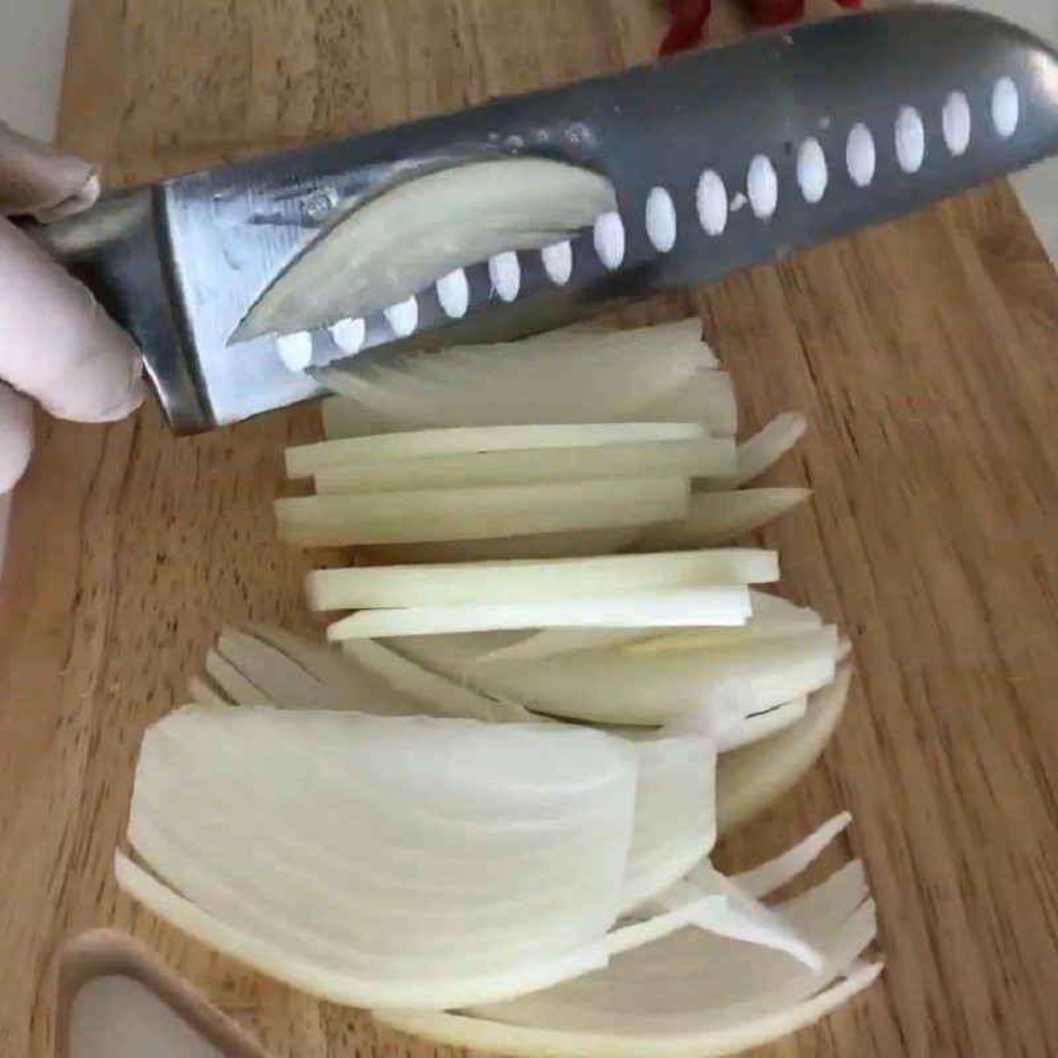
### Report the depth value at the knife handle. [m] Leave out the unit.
0.271

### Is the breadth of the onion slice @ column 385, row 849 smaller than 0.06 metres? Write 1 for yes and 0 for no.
1

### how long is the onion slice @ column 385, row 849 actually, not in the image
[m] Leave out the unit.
0.071

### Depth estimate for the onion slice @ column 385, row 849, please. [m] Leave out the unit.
0.253

